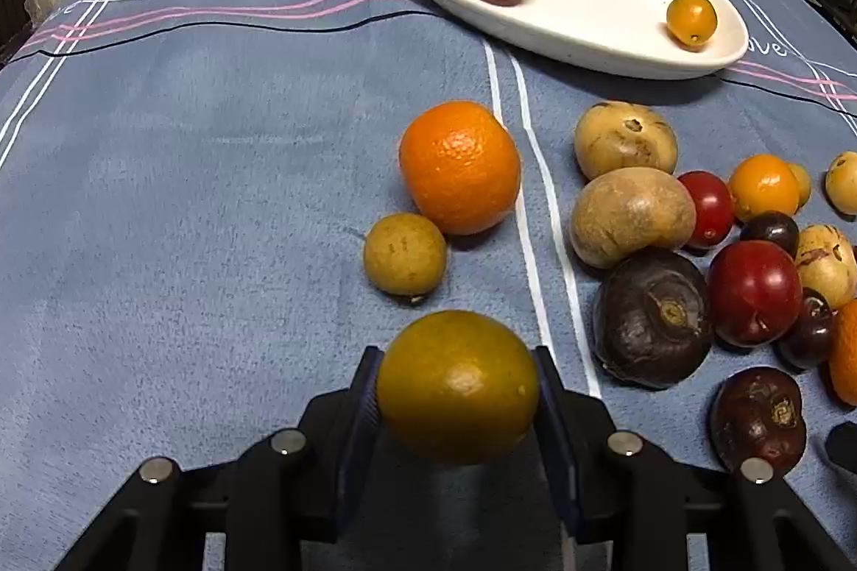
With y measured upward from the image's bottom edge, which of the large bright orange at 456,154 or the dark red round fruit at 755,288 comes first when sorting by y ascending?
The dark red round fruit.

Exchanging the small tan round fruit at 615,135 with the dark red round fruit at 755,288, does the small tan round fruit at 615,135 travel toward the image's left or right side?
Right.

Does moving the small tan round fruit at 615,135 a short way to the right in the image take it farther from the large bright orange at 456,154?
Yes.

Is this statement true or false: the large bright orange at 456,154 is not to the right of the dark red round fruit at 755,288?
True.

